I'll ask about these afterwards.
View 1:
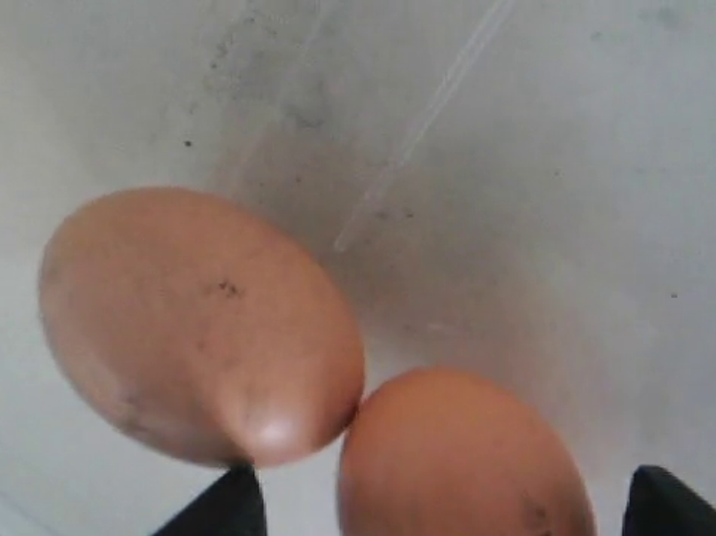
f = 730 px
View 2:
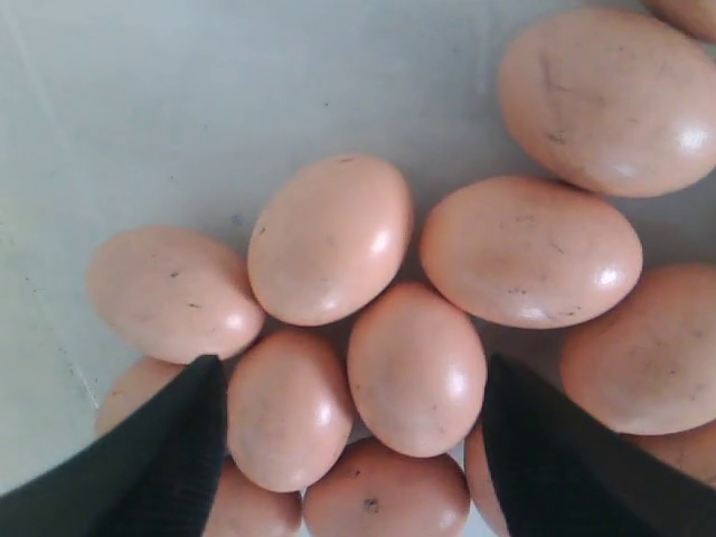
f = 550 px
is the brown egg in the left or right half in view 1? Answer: left
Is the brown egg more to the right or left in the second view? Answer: right
